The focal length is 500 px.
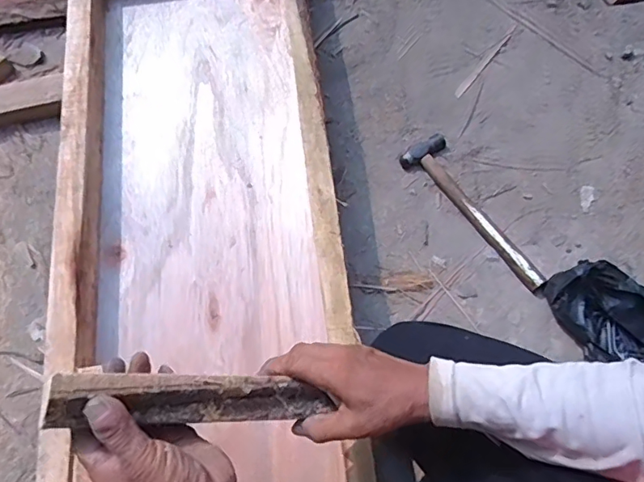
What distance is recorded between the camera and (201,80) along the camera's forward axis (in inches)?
33.05

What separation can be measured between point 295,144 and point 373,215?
167 millimetres

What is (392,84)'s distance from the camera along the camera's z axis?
87.1cm

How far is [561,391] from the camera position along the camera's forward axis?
413 millimetres

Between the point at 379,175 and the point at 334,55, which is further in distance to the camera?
the point at 334,55

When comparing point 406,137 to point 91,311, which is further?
point 406,137

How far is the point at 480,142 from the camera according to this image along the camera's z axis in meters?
0.825

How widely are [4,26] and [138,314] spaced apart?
2.126 ft

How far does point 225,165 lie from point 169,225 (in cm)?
12.6

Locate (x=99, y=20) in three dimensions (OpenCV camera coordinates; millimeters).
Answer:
(-387, -383, 873)

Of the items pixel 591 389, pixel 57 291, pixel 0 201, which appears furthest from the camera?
pixel 0 201

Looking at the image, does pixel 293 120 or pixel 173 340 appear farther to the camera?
pixel 293 120

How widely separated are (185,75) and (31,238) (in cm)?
36.8

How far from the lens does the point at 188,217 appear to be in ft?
2.501

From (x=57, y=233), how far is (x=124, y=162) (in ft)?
0.516

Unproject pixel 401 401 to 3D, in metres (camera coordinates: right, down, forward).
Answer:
(0.069, 0.140, 0.437)

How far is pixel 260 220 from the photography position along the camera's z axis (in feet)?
2.478

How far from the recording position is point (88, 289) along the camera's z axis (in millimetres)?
711

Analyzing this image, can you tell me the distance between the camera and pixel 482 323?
2.414ft

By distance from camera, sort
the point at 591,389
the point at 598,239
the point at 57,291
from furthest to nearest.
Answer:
the point at 598,239 → the point at 57,291 → the point at 591,389

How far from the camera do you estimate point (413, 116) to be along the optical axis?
84.9 cm

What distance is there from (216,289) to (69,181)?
0.865ft

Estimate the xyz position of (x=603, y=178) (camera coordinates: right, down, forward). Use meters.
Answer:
(0.447, -0.100, 0.799)
